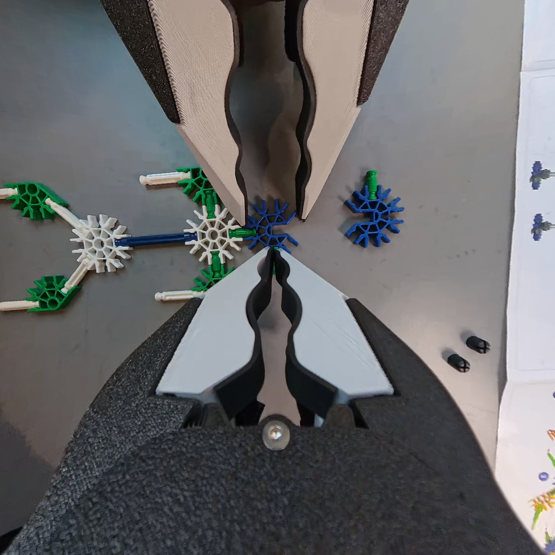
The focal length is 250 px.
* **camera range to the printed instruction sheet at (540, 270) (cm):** 15.6
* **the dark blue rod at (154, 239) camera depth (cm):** 15.9
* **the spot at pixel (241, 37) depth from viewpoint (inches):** 5.2
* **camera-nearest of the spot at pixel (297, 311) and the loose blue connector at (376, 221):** spot at pixel (297, 311)
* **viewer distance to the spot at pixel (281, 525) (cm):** 4.0
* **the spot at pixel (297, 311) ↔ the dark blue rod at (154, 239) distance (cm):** 11.5
